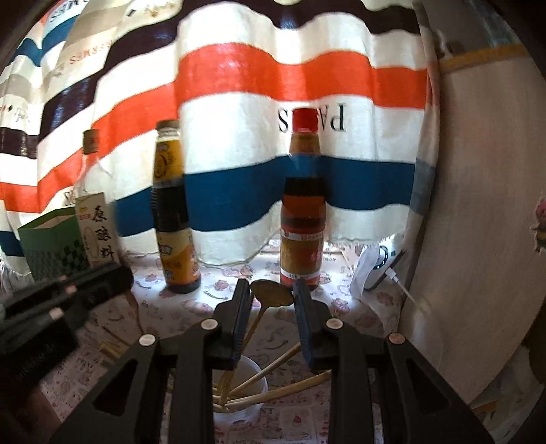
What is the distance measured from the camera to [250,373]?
22.1cm

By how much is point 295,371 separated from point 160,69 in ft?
1.70

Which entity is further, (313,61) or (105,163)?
(105,163)

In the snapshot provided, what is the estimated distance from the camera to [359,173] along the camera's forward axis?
0.23m

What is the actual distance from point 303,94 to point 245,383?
0.38 meters

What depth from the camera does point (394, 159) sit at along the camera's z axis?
237 millimetres

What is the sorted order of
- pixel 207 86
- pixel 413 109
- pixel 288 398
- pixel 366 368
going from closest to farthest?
1. pixel 366 368
2. pixel 207 86
3. pixel 413 109
4. pixel 288 398

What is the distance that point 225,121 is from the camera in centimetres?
18.1

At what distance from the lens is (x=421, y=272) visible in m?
0.23

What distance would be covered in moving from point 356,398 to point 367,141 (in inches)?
9.55

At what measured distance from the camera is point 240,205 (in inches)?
8.46

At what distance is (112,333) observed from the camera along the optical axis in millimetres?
250

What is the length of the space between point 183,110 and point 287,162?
146 millimetres

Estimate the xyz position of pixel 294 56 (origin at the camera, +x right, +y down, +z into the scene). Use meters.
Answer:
(0.032, -0.246, 0.219)

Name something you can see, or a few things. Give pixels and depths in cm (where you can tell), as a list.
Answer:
- white charger [375, 270]: 28.5 cm
- white cup [248, 373]
- pale board [478, 222]
- golden spoon [271, 294]

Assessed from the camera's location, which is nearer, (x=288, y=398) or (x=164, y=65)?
(x=164, y=65)

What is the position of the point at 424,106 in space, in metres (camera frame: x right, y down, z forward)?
(0.192, -0.157, 0.174)

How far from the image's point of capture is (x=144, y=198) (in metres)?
0.26
